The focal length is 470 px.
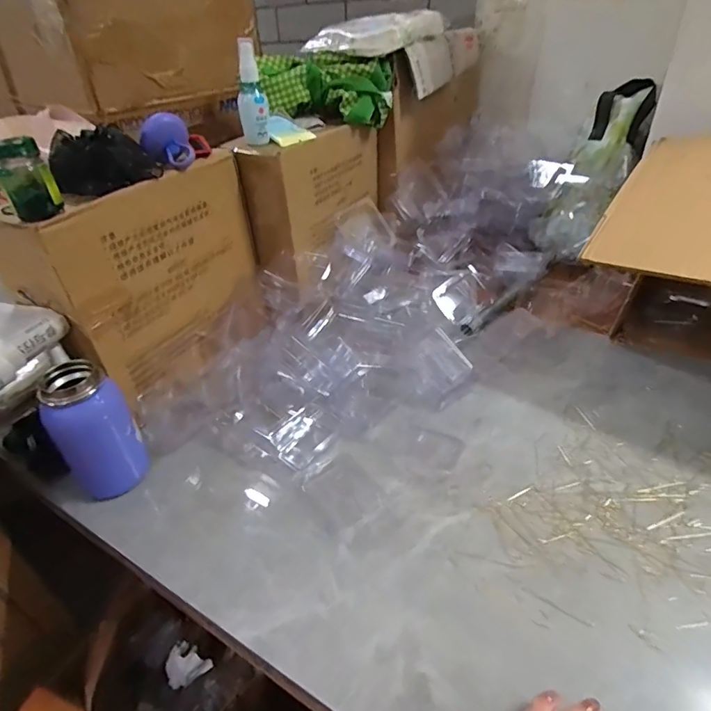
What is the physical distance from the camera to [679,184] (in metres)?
0.608

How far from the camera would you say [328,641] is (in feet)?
1.252

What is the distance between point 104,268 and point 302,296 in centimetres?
26.9

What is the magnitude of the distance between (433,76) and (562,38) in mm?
306

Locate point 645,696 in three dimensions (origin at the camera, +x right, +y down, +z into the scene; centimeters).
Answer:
(21.3, 25.0, 34.3)

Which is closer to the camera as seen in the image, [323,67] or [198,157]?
[198,157]

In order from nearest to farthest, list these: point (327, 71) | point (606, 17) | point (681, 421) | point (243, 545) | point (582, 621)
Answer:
1. point (582, 621)
2. point (243, 545)
3. point (681, 421)
4. point (327, 71)
5. point (606, 17)

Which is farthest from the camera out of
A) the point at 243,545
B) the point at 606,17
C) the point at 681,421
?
the point at 606,17

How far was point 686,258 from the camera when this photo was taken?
1.651 ft

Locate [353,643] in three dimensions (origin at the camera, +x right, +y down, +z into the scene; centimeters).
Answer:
(-0.1, 23.3, 37.8)

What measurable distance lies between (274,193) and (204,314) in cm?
19.7

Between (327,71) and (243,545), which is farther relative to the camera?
(327,71)

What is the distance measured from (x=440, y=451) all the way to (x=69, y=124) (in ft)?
2.540

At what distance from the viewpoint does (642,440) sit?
53.7cm

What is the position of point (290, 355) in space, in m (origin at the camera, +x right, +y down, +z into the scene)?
(-0.090, 0.000, 0.651)

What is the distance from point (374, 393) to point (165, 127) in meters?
0.409

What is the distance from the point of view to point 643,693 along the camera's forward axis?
1.129 feet

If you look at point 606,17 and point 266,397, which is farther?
point 606,17

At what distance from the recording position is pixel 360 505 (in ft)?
1.593

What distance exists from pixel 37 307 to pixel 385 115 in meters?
0.584

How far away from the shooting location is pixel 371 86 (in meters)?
0.723

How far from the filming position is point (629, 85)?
87.1 centimetres

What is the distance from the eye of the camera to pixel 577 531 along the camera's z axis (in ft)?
1.473
